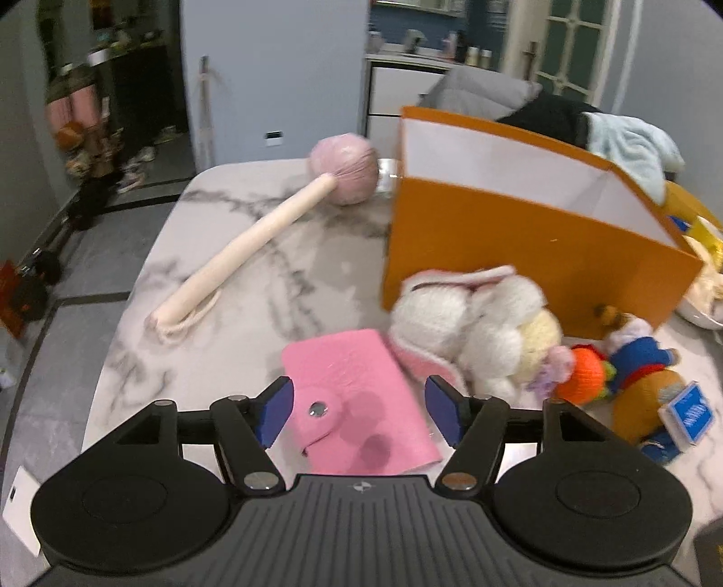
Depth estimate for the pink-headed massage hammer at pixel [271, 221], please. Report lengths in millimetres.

290mm.

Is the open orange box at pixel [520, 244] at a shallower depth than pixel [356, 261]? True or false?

True.

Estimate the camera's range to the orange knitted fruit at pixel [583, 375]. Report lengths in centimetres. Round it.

19cm.

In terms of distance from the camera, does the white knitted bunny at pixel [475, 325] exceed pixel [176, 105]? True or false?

False.

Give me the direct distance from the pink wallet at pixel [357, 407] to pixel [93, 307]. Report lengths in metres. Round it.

1.50m.

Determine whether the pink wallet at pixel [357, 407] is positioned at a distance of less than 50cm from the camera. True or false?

True.

